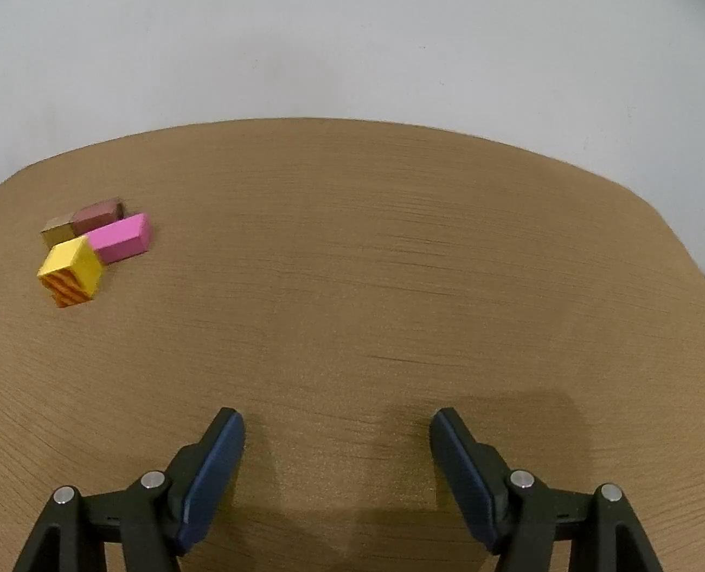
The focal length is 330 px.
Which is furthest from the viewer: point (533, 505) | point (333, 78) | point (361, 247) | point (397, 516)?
point (333, 78)

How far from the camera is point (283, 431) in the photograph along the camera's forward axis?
0.12 meters

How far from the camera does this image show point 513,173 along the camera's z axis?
0.898 ft

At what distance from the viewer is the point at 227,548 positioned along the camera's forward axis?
3.56 inches

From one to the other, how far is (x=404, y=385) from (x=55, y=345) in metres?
0.20

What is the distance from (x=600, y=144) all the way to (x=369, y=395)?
45.7cm

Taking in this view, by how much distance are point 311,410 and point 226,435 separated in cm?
4.3

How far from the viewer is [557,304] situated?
17.3cm

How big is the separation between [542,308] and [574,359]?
36 mm

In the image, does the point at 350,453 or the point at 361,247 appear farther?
the point at 361,247

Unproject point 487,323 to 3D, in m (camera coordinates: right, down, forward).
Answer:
(0.069, 0.018, 0.162)

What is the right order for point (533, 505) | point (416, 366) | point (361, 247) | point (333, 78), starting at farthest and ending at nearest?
1. point (333, 78)
2. point (361, 247)
3. point (416, 366)
4. point (533, 505)

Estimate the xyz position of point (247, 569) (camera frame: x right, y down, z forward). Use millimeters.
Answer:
(-38, 102, 86)

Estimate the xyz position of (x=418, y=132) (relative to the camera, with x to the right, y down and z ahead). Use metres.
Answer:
(0.068, -0.159, 0.317)

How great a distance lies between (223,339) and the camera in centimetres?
15.2

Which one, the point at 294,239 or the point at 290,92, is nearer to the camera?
the point at 294,239

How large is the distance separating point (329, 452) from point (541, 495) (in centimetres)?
8.1

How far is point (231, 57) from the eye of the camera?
329mm

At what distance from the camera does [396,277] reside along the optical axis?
18.0cm

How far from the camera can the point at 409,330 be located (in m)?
0.16

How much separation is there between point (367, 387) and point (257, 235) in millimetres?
117

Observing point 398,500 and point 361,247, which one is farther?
point 361,247

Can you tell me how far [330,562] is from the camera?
90 millimetres
